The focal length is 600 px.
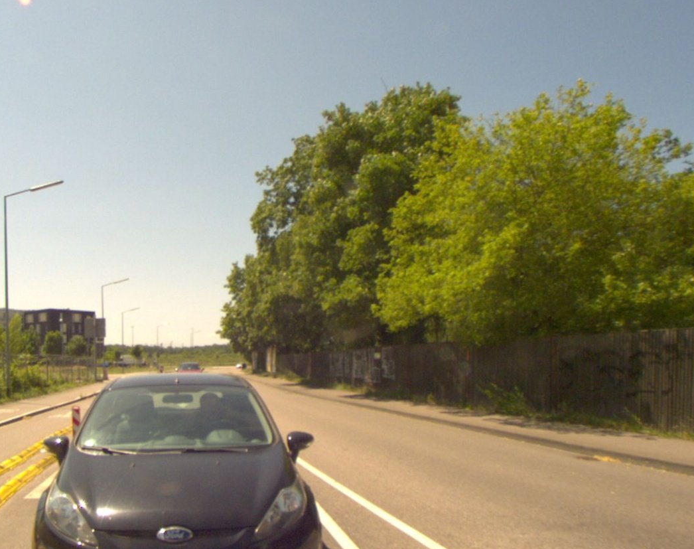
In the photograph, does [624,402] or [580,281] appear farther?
[580,281]

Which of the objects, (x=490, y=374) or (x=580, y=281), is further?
(x=490, y=374)

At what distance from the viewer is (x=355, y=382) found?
1172 inches

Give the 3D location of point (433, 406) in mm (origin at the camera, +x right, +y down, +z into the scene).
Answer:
(2570, 4371, 20706)

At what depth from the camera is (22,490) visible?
671cm

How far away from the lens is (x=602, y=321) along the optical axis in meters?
16.0

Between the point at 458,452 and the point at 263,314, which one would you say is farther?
the point at 263,314

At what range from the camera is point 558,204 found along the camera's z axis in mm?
16054

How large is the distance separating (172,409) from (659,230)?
1440 cm

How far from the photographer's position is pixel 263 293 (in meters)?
37.4

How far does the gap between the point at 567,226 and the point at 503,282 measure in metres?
2.08

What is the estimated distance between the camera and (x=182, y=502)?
126 inches

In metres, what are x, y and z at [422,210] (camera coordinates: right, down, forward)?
(2.30, -2.17, 23.73)

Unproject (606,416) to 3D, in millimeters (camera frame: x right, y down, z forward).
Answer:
(5401, 3214, 14843)

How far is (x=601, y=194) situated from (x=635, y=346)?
371cm

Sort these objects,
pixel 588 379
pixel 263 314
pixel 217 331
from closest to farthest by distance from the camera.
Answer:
pixel 588 379, pixel 263 314, pixel 217 331

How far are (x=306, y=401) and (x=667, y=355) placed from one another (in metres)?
13.8

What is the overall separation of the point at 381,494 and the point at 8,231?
2069 cm

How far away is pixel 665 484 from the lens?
9565 millimetres

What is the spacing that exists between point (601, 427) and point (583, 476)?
4860 mm

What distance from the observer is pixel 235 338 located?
67438mm

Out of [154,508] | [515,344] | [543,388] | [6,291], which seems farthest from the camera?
[6,291]

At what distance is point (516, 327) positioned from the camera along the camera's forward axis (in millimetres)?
17349
